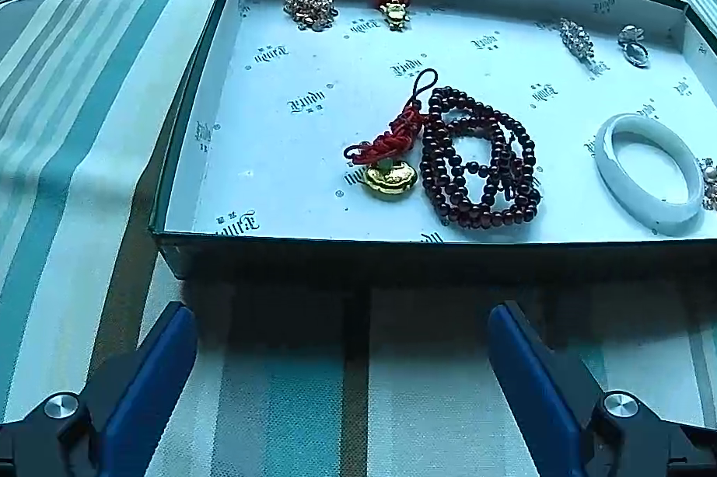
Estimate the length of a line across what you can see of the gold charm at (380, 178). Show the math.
Actual span ≈ 2.3 cm
Opposite edges: (361, 178), (416, 178)
Span in pixels = 416 - 361 = 55 px
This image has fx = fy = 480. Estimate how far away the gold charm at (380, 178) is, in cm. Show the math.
Distance from the camera = focal length · actual span / span in pixels = 480 · 2.3 / 55 = 20.1 cm
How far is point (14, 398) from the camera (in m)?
0.135
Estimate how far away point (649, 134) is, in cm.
22.8
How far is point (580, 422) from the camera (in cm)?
7.1
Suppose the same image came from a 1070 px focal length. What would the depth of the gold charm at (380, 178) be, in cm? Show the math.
Distance from the camera = focal length · actual span / span in pixels = 1070 · 2.3 / 55 = 44.7 cm
